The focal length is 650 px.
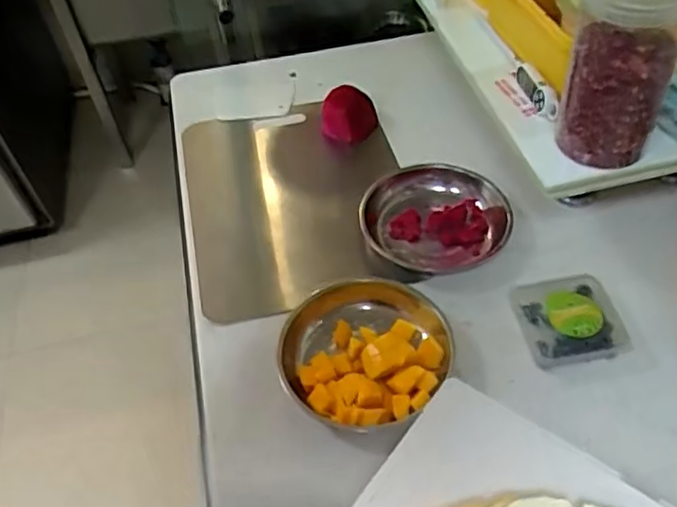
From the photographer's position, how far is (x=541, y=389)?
2.254 ft

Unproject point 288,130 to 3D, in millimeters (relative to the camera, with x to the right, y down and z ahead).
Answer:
(-80, -197, 1035)

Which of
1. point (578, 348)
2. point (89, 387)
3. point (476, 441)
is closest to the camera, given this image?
point (476, 441)

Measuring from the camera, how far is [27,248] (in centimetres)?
212.8

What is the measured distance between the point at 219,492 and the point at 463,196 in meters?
0.472

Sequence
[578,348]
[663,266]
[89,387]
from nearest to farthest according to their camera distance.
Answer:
[578,348]
[663,266]
[89,387]

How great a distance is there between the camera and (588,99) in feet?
2.030

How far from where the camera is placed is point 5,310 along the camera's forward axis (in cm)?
194.4

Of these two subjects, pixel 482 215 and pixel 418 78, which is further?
pixel 418 78

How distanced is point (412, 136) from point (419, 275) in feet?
1.088

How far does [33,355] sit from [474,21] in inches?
60.34

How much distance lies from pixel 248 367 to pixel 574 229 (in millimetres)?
463

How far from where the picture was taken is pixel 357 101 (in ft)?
3.204

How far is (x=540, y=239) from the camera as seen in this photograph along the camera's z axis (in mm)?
849

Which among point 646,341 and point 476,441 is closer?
point 476,441

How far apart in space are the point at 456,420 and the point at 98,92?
7.249ft

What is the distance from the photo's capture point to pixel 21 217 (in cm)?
191.6

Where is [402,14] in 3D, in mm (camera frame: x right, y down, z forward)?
(244, -915, 2464)

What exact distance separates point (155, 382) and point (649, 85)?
4.786 feet

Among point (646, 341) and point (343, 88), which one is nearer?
point (646, 341)

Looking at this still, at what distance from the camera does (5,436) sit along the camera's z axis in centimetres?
173.9

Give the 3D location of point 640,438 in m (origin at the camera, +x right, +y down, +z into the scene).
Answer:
(0.303, 0.186, 0.636)

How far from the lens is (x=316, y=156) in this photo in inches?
39.25
